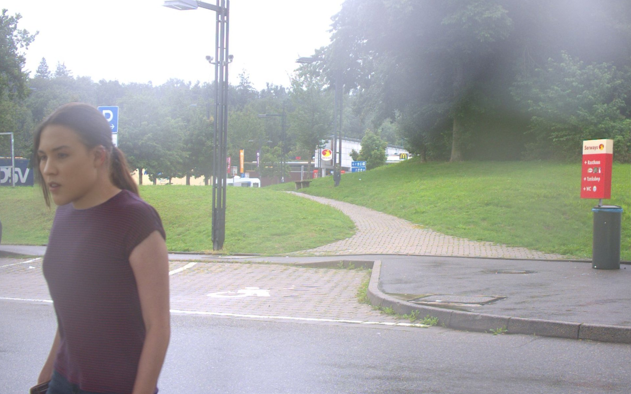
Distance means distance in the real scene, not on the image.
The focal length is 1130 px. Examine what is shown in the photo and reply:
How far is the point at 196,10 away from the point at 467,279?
30.0 ft

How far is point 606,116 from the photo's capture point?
1568 inches

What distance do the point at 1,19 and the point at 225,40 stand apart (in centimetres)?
3625

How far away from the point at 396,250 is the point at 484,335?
10.2 meters

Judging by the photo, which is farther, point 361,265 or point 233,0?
point 233,0

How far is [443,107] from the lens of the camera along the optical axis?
4533cm

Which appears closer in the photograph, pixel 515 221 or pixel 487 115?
pixel 515 221

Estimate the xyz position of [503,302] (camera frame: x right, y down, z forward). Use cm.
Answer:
(216, 120, 1299)

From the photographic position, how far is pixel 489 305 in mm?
12885

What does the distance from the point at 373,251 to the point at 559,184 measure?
38.3 ft

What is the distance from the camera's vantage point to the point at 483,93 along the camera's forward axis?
150 ft

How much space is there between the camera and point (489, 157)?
49423mm

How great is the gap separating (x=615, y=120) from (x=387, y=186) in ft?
27.7

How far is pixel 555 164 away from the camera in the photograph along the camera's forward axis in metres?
40.4

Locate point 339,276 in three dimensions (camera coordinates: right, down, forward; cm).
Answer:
(38, 127, 1818)

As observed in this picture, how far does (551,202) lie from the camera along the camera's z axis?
2911 cm

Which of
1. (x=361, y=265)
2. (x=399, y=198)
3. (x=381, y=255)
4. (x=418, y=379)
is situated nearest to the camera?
(x=418, y=379)

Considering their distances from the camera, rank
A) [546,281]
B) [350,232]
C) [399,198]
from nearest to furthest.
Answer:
[546,281] < [350,232] < [399,198]

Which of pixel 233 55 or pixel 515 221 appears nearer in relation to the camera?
pixel 233 55

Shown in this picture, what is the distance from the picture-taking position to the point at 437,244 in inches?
886

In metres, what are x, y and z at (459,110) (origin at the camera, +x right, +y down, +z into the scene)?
(5.67, -3.37, 44.45)

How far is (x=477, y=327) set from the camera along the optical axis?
38.3 feet

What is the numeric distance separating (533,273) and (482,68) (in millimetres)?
34243
